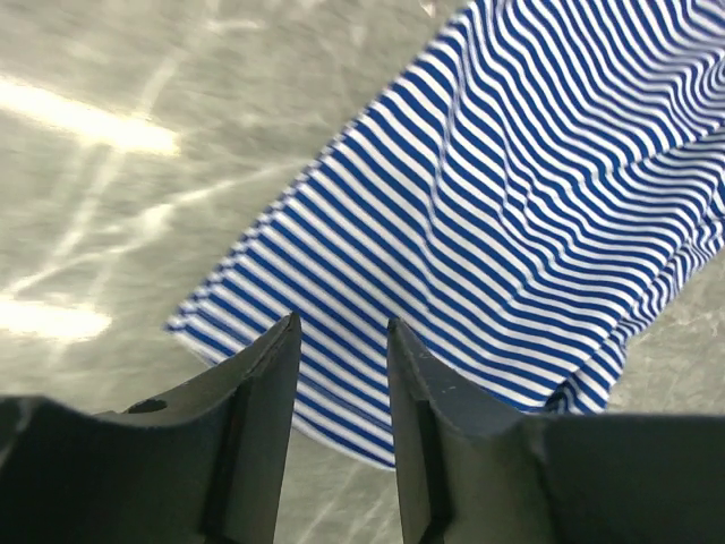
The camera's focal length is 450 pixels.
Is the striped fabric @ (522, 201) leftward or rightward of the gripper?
right
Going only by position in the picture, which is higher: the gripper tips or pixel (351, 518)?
the gripper tips
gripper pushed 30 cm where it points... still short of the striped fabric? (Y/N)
N
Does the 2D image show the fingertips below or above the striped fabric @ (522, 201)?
below
